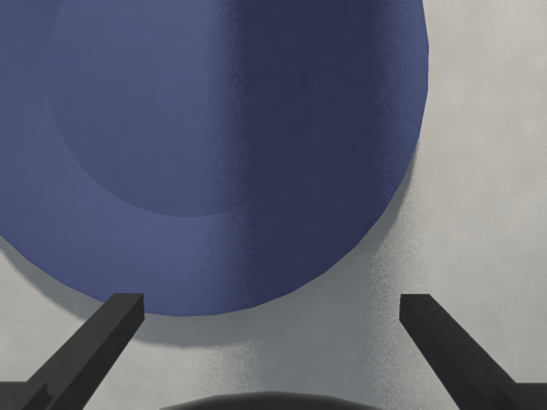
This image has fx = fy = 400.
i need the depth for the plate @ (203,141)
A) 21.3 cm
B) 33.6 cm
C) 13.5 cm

A

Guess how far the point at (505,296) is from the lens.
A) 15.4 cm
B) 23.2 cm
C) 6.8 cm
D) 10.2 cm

B

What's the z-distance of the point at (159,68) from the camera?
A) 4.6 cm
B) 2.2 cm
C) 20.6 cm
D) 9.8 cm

C

